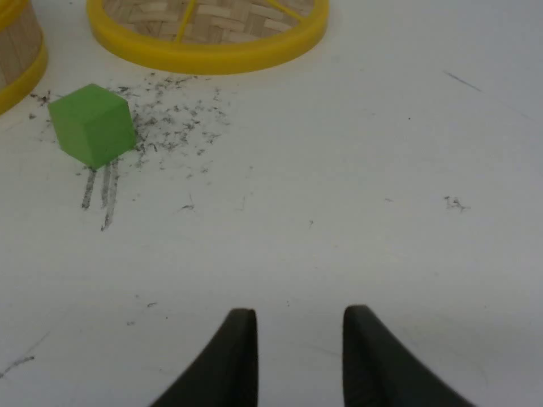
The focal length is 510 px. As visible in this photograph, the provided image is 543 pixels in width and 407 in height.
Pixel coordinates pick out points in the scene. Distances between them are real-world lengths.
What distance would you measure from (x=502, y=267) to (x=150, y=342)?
185 mm

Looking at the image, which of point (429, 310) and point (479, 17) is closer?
point (429, 310)

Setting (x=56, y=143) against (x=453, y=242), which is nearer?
(x=453, y=242)

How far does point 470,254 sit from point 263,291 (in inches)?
4.55

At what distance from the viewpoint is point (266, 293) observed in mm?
259

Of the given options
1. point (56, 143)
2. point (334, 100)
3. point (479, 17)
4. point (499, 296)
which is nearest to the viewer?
point (499, 296)

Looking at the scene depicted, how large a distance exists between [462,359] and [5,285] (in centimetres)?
22.5

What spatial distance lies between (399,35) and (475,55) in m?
0.067

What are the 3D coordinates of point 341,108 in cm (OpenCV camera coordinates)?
(5.1, -6.9, 37.6)

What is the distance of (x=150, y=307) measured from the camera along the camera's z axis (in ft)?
0.827

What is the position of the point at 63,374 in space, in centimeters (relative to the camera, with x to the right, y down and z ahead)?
(-9.1, 7.5, 22.7)

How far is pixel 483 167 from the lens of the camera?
33.1 centimetres

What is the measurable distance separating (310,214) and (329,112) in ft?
0.345

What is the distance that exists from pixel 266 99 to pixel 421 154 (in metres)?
0.121

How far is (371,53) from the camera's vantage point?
1.423 ft

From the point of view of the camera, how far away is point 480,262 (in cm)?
27.4

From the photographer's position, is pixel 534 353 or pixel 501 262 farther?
pixel 501 262

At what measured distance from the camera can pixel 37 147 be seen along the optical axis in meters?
0.339

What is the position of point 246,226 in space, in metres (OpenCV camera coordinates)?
(-0.014, 0.013, 0.291)

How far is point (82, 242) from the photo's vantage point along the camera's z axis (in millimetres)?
281

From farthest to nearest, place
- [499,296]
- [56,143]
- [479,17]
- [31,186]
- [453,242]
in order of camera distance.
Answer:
[479,17], [56,143], [31,186], [453,242], [499,296]

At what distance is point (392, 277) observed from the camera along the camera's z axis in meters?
0.267

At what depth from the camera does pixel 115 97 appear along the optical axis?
321mm
